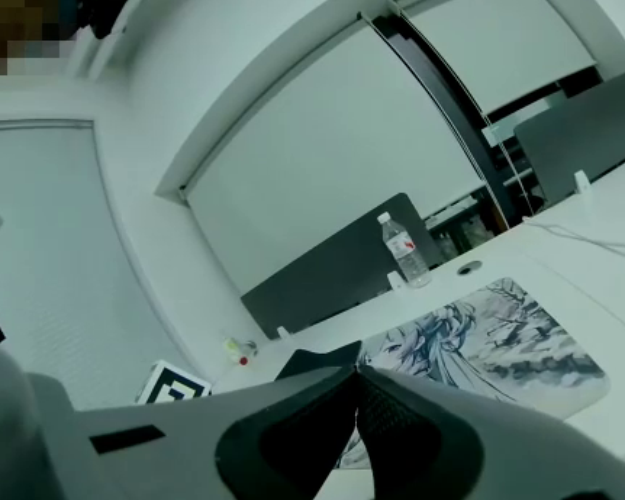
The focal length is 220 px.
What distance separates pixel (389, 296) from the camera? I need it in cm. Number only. 62.5
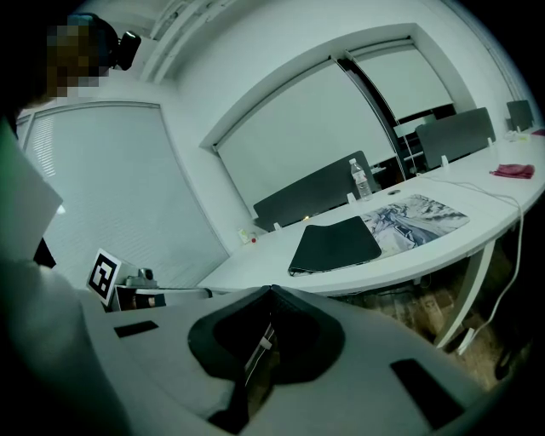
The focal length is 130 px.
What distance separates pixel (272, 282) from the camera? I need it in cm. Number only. 38.0
